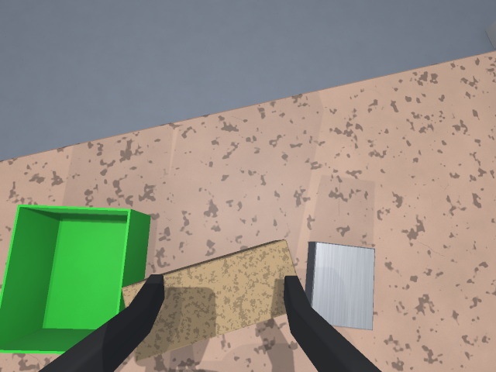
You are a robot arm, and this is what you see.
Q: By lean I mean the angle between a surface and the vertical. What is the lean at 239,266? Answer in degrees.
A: 90
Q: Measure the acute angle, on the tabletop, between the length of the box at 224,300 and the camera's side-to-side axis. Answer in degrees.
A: 16
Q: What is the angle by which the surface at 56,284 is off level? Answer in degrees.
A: 0
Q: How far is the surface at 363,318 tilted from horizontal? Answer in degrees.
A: 0
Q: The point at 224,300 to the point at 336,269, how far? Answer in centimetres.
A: 9
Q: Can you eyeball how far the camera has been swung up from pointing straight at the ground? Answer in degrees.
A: 12
